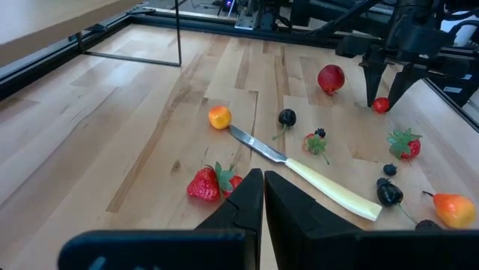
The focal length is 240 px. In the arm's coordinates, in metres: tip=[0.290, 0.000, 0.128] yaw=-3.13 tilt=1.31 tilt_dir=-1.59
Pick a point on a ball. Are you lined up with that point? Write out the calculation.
Ball: at (381, 105)
Spot straight below the gripper: below the picture
Error right in the picture ≈ 0.231 m
Error up in the picture ≈ 0.282 m
Picture right, in the arm's axes = (cos(yaw), sin(yaw)) = (cos(-3.13), sin(-3.13)) = (-1.000, -0.012)
Picture up, in the arm's axes = (-sin(yaw), cos(yaw)) = (0.012, -1.000)
Move = error right * picture right + error up * picture up = 0.231 * (-1.000, -0.012) + 0.282 * (0.012, -1.000) = (-0.228, -0.285) m
New position = tip + move = (0.290, 0.000) + (-0.228, -0.285) = (0.062, -0.285) m
Distance to move = sqrt((-0.228)^2 + (-0.285)^2) = 0.365 m
Lined up (within 0.02 m)? 0.365 >= 0.02, so no
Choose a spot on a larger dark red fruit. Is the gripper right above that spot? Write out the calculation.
Larger dark red fruit: at (331, 77)
Spot straight below the gripper: below the picture
Error right in the picture ≈ 0.154 m
Error up in the picture ≈ 0.332 m
Picture right, in the arm's axes = (cos(yaw), sin(yaw)) = (cos(-3.13), sin(-3.13)) = (-1.000, -0.012)
Picture up, in the arm's axes = (-sin(yaw), cos(yaw)) = (0.012, -1.000)
Move = error right * picture right + error up * picture up = 0.154 * (-1.000, -0.012) + 0.332 * (0.012, -1.000) = (-0.150, -0.334) m
New position = tip + move = (0.290, 0.000) + (-0.150, -0.334) = (0.140, -0.334) m
Distance to move = sqrt((-0.150)^2 + (-0.334)^2) = 0.366 m
Lined up (within 0.02 m)? 0.366 >= 0.02, so no
